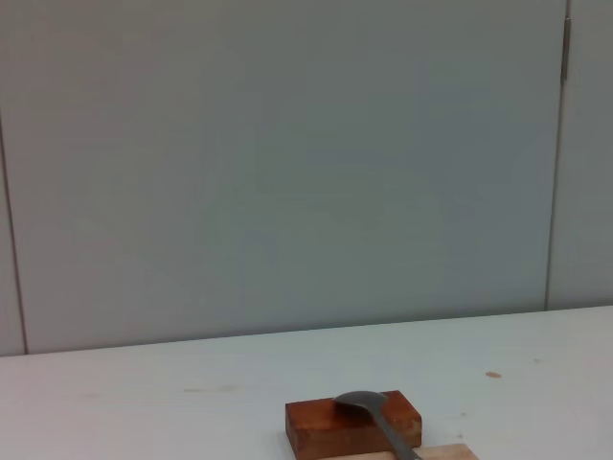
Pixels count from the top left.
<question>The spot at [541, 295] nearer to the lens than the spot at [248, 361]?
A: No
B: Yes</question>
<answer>A</answer>
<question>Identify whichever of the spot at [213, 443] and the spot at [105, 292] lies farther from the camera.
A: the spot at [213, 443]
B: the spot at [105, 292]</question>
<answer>B</answer>
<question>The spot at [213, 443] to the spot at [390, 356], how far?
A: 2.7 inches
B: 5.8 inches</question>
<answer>B</answer>
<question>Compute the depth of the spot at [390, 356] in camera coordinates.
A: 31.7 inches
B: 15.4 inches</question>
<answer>B</answer>
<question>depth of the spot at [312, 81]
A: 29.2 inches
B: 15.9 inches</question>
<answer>B</answer>
